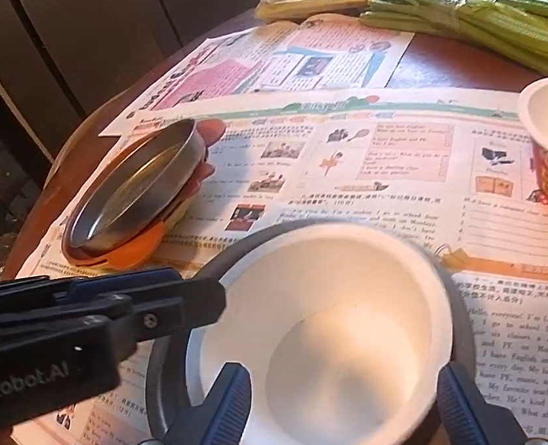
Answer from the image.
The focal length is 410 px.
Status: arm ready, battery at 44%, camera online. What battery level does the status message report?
44%
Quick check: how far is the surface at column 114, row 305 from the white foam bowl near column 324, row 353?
Taking depth into account, the surface at column 114, row 305 and the white foam bowl near column 324, row 353 are 99 millimeters apart.
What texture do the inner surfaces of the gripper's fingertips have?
Ridged
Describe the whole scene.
A black gripper reaches over a wooden table covered with printed paper. A large white bowl sits in front of it, with a shiny metal dish and something orange to the left. Green stalks lie at the top right, and part of another bowl shows at the right edge.
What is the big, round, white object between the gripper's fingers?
A bowl
